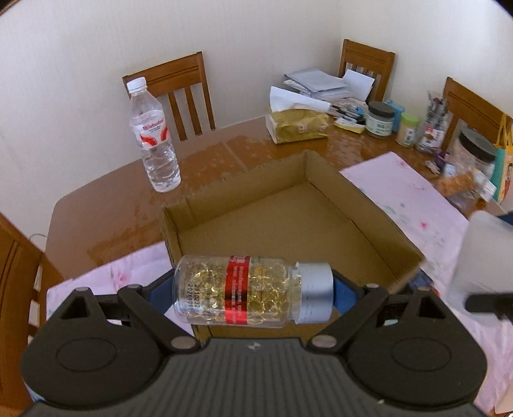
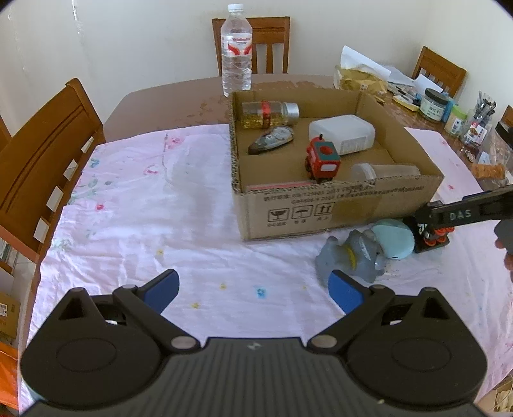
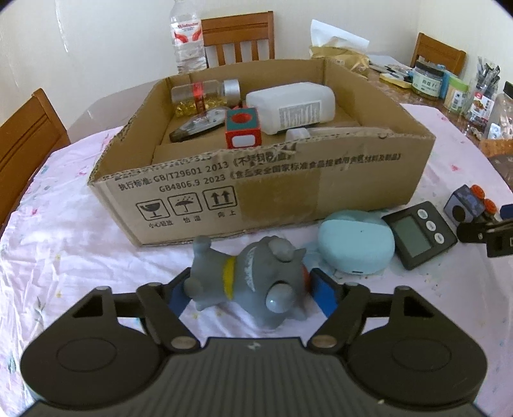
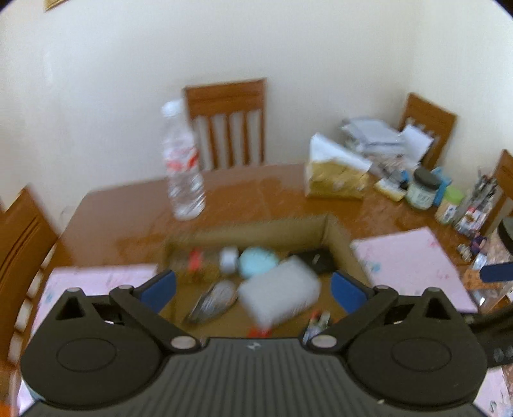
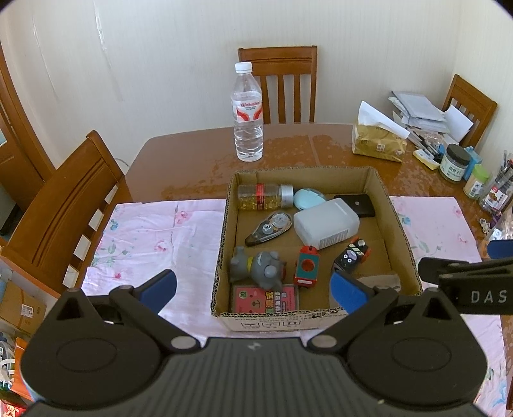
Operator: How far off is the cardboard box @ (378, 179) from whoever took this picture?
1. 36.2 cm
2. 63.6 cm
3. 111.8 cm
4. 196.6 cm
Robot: 1
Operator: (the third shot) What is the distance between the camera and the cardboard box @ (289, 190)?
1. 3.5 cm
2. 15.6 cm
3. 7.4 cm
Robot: 2
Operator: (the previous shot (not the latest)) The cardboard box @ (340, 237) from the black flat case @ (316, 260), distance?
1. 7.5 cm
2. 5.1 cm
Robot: 2
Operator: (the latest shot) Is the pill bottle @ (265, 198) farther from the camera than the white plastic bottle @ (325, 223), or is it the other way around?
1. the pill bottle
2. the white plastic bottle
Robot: 1
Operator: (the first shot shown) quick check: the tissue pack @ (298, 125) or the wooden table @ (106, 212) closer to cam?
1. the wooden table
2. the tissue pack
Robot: 1
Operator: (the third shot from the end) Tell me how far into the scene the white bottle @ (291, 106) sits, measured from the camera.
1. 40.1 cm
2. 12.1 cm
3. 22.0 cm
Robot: 3
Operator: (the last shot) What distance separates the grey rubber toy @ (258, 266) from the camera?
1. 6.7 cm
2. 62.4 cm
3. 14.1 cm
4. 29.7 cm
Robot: 4
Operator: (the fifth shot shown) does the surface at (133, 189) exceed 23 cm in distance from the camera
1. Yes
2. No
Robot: 1
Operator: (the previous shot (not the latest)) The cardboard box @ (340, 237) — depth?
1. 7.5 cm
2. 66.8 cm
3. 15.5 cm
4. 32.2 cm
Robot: 4
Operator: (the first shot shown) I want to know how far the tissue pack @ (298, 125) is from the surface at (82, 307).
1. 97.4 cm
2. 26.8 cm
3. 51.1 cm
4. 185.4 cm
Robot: 3
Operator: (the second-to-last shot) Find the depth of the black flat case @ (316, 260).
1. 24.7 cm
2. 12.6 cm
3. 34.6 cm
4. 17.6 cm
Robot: 3
